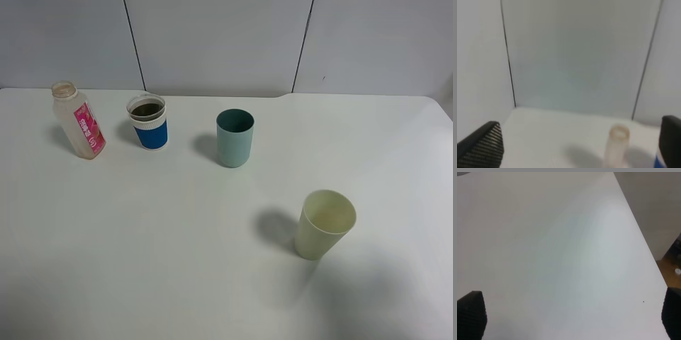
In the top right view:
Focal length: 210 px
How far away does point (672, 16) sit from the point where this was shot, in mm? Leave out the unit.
512
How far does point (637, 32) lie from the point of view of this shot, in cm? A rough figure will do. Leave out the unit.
55
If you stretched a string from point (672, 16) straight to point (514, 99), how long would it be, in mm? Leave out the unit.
545
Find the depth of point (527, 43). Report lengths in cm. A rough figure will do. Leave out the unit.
63
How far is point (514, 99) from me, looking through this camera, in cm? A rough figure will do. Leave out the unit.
75
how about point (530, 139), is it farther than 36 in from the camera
No
